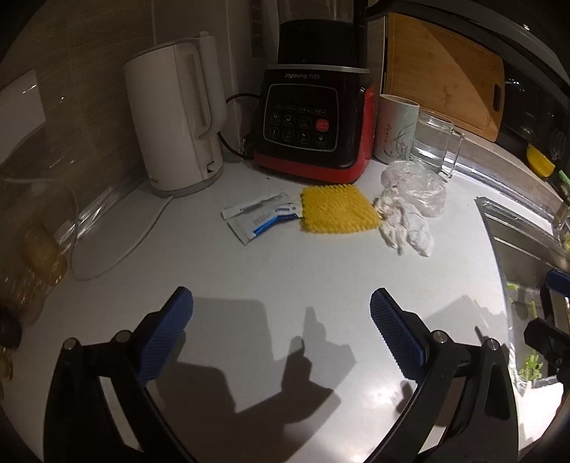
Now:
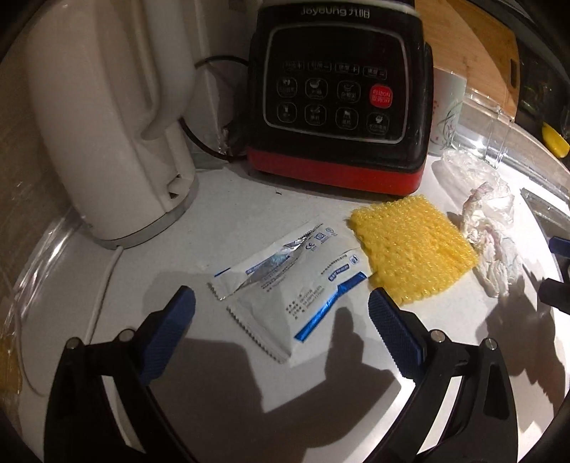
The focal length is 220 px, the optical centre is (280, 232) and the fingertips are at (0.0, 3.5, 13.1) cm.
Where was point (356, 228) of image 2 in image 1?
[302, 196]
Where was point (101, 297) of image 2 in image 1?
[148, 230]
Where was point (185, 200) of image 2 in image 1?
[215, 175]
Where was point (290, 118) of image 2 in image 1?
[276, 136]
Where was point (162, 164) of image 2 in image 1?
[206, 153]
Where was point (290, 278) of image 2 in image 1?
[258, 210]
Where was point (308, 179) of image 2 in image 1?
[284, 171]
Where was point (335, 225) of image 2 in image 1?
[292, 194]
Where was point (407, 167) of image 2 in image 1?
[339, 166]
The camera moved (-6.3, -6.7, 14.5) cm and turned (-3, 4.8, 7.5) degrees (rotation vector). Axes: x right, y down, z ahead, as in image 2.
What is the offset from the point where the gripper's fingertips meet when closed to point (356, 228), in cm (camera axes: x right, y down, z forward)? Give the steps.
In image 1: (302, 196)
Lens distortion: small
Corrected for the turn = (302, 196) rotated by (3, -4.8, -7.5) degrees = (278, 183)
Shift in x = 278 - 356 = -78 px
Pixels from centre = 278 - 280 = -2 px
Depth = (focal length * move right - pixels from centre * move ahead) / shift = (220 * (-6.3) - (-2) * 14.5) / (-78) = (-1386 - (-29)) / (-78) = -1357 / (-78) = 17.4 cm
Right of the camera ~ 6.2 cm
Down from the camera ~ -0.3 cm
Offset = (right, down, depth) - fingertips = (6.2, -0.3, 17.4) - (0.0, 3.5, 13.1) = (6.2, -3.8, 4.3) cm
Between the fingers? no
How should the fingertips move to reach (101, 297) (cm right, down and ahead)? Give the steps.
In image 1: (148, 230)
Lens distortion: too large to triangulate
Depth by eye ~ 13.9 cm
Right of the camera ~ -15.8 cm
Down from the camera ~ 5.8 cm
Offset = (right, down, depth) - fingertips = (-15.8, 5.8, 13.9) - (0.0, 3.5, 13.1) = (-15.8, 2.3, 0.8) cm
Between the fingers? no
